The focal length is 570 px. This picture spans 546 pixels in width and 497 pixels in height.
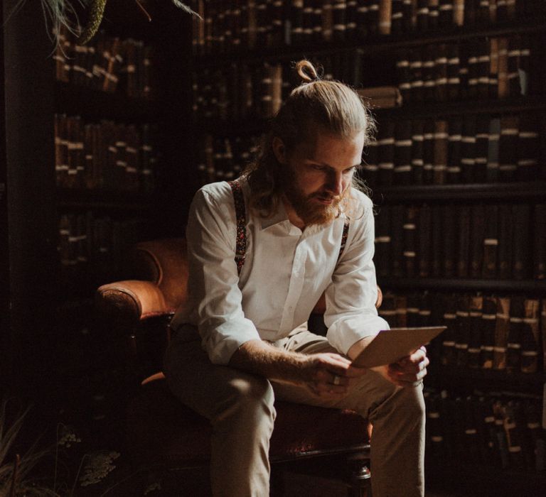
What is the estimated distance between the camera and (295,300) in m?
1.43

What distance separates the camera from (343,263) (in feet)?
4.83

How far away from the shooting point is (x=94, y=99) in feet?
7.53

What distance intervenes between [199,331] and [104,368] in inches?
50.1

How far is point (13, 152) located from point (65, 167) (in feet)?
1.06

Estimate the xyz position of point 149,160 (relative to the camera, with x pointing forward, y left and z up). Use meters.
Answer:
(2.58, 0.56, 0.40)

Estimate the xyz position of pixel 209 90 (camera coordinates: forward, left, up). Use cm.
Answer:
(252, 28, 70)

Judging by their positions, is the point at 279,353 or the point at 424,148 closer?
the point at 279,353

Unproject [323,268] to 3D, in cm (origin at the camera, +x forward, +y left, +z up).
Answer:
(144, -13, -5)

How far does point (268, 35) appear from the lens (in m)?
2.41

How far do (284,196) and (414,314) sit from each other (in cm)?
104

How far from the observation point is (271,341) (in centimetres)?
143

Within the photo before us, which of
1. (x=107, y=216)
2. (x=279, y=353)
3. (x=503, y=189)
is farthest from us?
(x=107, y=216)

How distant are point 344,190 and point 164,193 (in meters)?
1.50

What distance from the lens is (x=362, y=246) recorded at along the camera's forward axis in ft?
4.84

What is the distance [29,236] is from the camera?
1945 mm

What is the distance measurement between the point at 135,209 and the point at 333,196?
1.56 metres

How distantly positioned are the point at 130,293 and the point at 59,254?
860 millimetres

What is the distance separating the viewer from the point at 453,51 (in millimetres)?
2123

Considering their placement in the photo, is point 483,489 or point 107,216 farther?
point 107,216

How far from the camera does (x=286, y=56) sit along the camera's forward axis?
2367 mm

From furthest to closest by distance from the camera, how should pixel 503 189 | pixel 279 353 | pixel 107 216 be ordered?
pixel 107 216
pixel 503 189
pixel 279 353

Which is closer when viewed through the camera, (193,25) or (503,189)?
(503,189)
